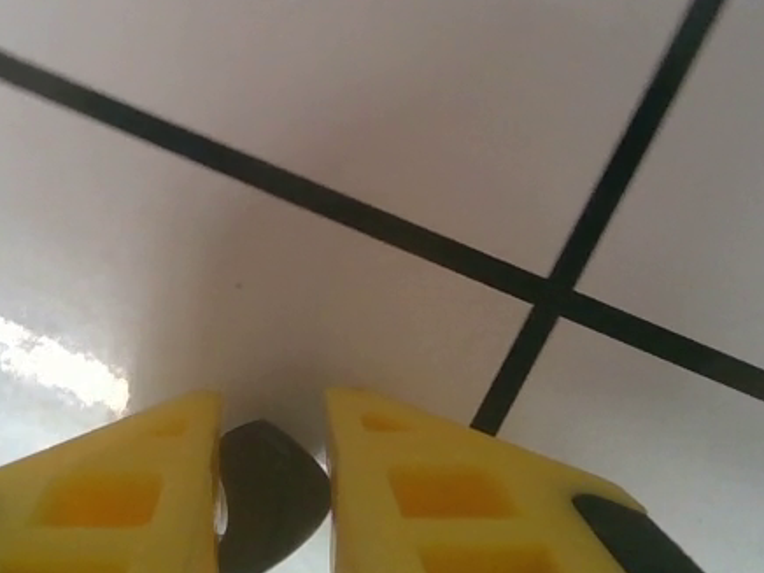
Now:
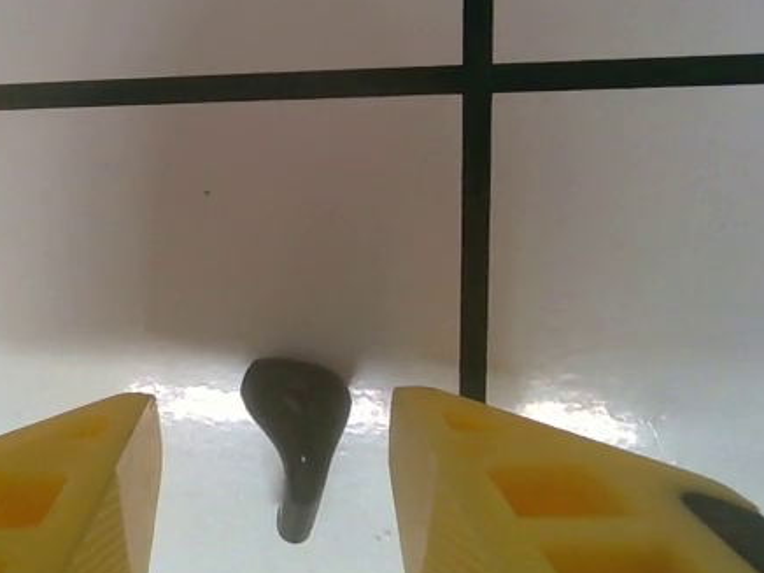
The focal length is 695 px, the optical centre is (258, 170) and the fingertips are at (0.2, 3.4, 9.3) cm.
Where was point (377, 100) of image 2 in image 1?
[451, 275]
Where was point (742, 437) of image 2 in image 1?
out of view
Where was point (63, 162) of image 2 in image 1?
[101, 186]
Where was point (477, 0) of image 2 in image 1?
[589, 228]
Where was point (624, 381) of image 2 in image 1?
out of view
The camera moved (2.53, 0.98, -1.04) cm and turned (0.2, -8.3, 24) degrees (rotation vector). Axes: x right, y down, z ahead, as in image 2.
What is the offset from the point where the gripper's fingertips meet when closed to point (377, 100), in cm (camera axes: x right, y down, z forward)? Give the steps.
Same point in image 1: (451, 275)
Lens distortion: small
Corrected for the turn = (451, 275) rotated by (-0.2, 8.3, -24) degrees = (591, 169)
Shift in x = 591 − 377 = 214 px
Pixels from centre = 591 − 258 = 333 px
Depth = (focal length × move right − pixels from centre × move ahead) ÷ shift = (695 × 2.53 − 333 × (-1.04)) ÷ 214 = (1758.35 − (-346.32)) ÷ 214 = 2104.67 ÷ 214 = 9.8 cm
Right of the camera = (x − centre x) × depth ÷ focal length = (377 − 258) × 9.8 ÷ 695 = 1.7 cm
Down from the camera = (y − centre y) × depth ÷ focal length = (100 − 170) × 9.8 ÷ 695 = -1.0 cm
From the fingertips = (right, down, depth) − fingertips = (1.7, -1.0, 9.8) − (0.2, 3.4, 9.3) = (1.5, -4.4, 0.5) cm
If I closed now, would that point be between the fingertips? no
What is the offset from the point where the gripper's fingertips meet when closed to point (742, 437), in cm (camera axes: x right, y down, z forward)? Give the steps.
Same point in image 1: out of view, so can't triangulate
Estimated depth ≈ 10.0 cm
Right of the camera = (x − centre x) × depth ÷ focal length = (742 − 258) × 10.0 ÷ 695 = 7.0 cm
Down from the camera = (y − centre y) × depth ÷ focal length = (437 − 170) × 10.0 ÷ 695 = 3.8 cm
From the fingertips = (right, down, depth) − fingertips = (7.0, 3.8, 10.0) − (0.2, 3.4, 9.3) = (6.8, 0.4, 0.7) cm
If I closed now, would that point be between the fingertips? no
